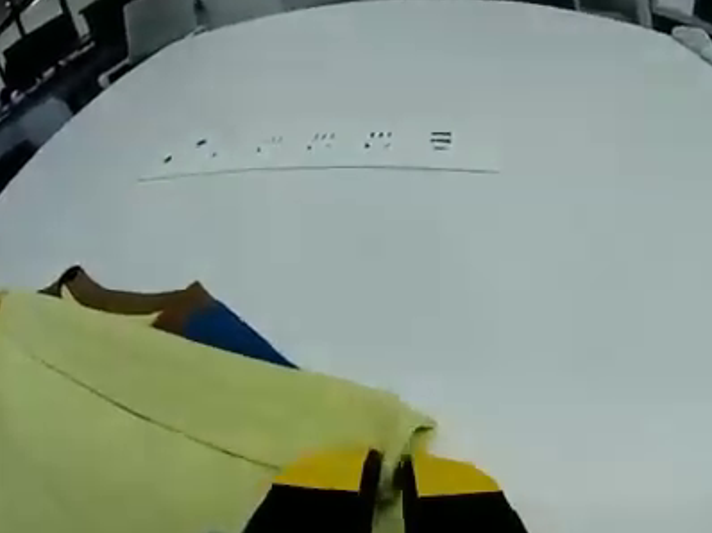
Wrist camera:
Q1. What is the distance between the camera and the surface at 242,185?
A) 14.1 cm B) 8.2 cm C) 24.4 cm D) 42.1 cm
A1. C

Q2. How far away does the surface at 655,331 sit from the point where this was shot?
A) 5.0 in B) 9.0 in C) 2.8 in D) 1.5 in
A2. A

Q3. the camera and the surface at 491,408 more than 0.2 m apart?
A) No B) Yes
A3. A

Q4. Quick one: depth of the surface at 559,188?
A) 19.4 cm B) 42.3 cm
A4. A

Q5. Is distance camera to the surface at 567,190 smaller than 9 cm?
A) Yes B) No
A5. B

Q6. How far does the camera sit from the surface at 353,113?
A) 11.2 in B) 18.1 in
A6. A

